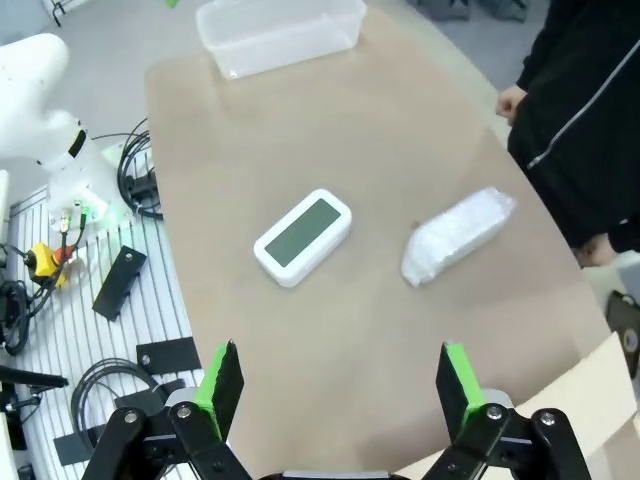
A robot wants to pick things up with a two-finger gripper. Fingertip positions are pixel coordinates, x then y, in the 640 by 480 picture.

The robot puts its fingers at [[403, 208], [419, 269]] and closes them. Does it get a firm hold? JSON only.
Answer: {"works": false, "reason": "finger_hits_object"}

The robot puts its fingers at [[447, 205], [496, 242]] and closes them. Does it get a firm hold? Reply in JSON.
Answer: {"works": true}

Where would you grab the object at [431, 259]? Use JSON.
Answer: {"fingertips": [[442, 206], [478, 255]]}

